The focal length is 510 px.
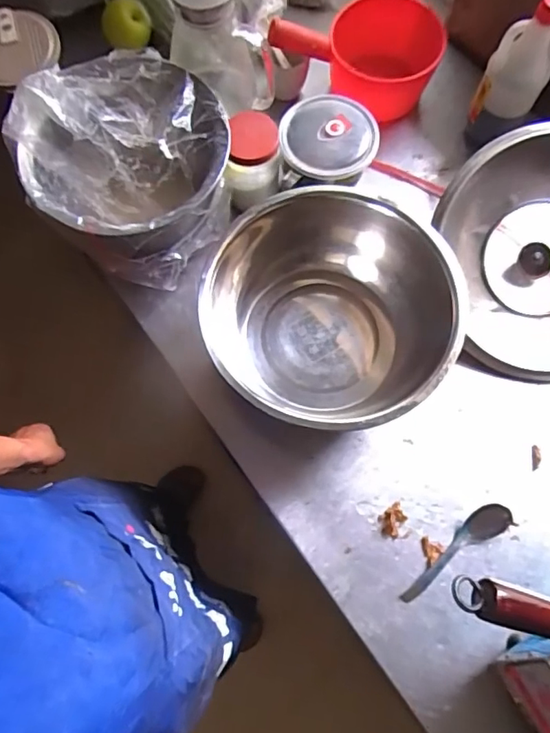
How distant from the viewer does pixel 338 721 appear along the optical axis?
1.418 metres

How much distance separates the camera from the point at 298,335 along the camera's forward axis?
2.538ft

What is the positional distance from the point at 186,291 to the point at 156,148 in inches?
8.15

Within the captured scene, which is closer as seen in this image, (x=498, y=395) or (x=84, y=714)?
(x=84, y=714)

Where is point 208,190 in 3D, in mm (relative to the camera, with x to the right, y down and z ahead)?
(-90, -237, 691)

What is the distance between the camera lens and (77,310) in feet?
6.418

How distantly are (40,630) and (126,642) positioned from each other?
105 millimetres

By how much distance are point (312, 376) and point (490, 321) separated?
27.7 cm

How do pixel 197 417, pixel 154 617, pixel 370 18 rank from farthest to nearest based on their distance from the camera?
pixel 197 417
pixel 370 18
pixel 154 617

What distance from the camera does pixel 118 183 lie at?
757 mm

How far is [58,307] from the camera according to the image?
197.3 cm

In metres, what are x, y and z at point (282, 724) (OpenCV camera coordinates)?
(0.022, 1.017, 1.432)

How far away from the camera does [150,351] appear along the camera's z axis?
1940 millimetres

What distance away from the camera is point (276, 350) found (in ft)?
2.501

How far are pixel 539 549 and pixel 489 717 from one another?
223mm

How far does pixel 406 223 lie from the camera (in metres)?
0.698

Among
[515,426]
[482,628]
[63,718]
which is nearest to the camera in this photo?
[63,718]

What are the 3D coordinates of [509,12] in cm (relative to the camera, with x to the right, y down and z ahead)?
(37.8, -57.0, 85.6)

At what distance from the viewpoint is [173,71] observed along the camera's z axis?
0.741 meters

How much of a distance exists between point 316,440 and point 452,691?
0.350 m

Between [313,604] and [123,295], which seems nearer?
[123,295]

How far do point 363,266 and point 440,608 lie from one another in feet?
1.545

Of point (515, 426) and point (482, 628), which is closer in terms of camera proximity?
point (482, 628)
